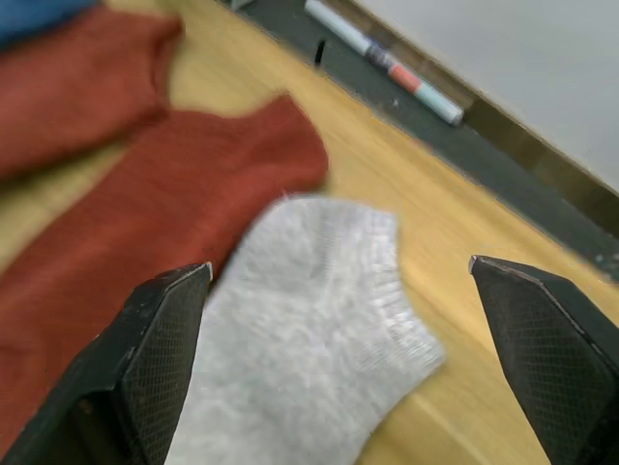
Tell me which of the spot at (221,260) and the spot at (246,54) is more distant from the lens.
spot at (246,54)
Pick the nearer of the spot at (566,369) and the spot at (150,38).
spot at (566,369)
Depth order question: does the spot at (592,388) come after the spot at (47,311) going away from the camera? (yes/no)
no
